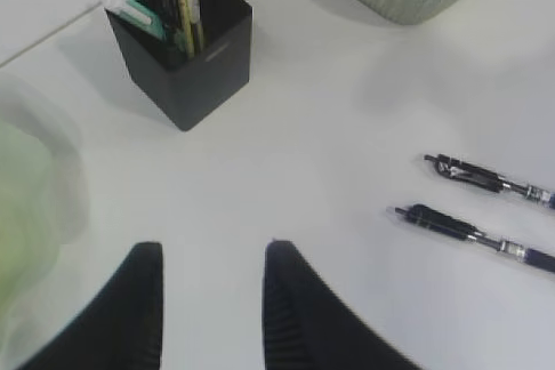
If the camera had to dodge the black pen at (420, 215), which way should it dodge, right or left?
left
Would a person facing the camera need to reach to their left to get the black pen at (420, 215)?
yes
